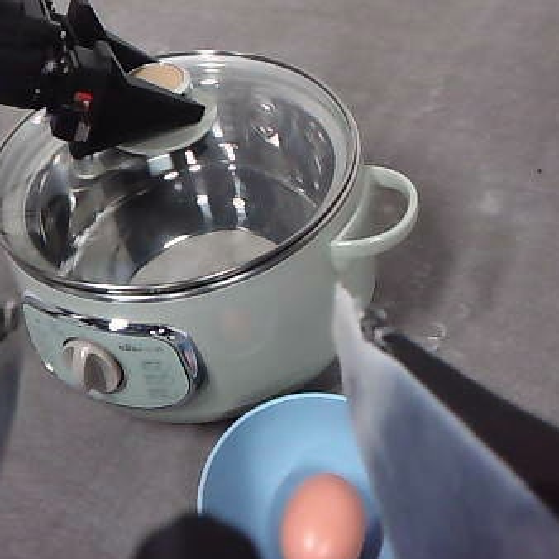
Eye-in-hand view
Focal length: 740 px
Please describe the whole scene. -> A pale green electric pot with a clear glass lid and a front dial sits on a grey surface, with a black robot gripper at the lid's knob. In front of it is a blue dish holding a brownish egg. Blurry parts of another gripper show along the edges of the view.
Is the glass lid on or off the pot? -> On the pot
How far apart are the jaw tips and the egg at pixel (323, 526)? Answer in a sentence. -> Measured from the fingertips, the egg at pixel (323, 526) is 11.5 inches away.
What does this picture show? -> A black robot gripper reaches for the lid knob of a pale green electric pot, with an egg in a blue dish nearby.
